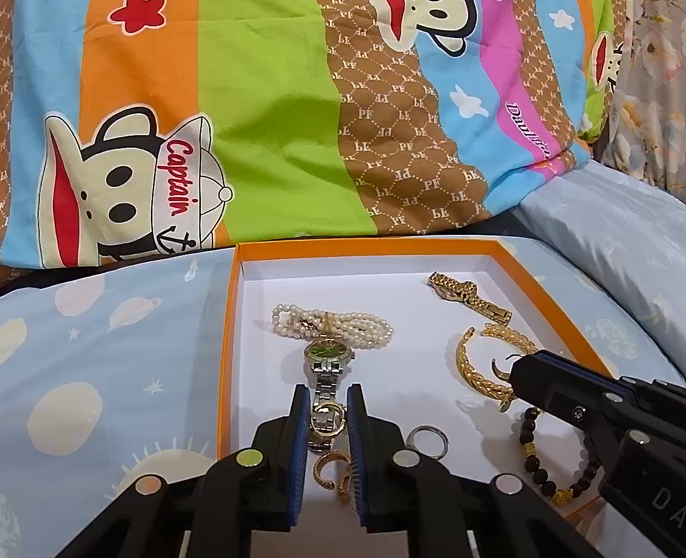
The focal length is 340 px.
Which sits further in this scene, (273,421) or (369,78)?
(369,78)

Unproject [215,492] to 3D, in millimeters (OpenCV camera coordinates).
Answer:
(-28, 47, 59)

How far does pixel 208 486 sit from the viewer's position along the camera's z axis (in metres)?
0.061

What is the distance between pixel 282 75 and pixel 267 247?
0.213 metres

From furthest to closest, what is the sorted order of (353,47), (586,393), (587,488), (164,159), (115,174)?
(353,47)
(164,159)
(115,174)
(587,488)
(586,393)

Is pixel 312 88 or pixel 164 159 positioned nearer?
pixel 164 159

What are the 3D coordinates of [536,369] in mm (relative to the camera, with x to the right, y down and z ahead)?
(77, 34, 113)

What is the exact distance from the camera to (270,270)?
0.231 meters

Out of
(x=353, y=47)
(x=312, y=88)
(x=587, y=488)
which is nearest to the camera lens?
(x=587, y=488)

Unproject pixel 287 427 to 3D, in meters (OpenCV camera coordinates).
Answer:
(-0.016, 0.042, 0.089)

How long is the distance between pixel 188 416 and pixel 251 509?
0.317 feet

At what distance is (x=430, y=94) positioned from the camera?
0.372m

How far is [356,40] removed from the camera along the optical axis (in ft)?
1.126

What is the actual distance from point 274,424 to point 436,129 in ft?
1.310

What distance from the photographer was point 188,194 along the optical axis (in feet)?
0.975

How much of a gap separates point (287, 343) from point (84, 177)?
0.817 feet

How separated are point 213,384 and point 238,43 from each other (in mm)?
347

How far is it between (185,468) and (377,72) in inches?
16.69

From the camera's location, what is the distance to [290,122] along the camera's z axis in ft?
1.059

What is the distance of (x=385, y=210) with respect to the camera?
14.39 inches

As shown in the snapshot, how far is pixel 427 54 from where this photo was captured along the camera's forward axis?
0.387m

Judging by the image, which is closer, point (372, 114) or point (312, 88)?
point (312, 88)

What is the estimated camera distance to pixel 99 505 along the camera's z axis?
9.2 cm
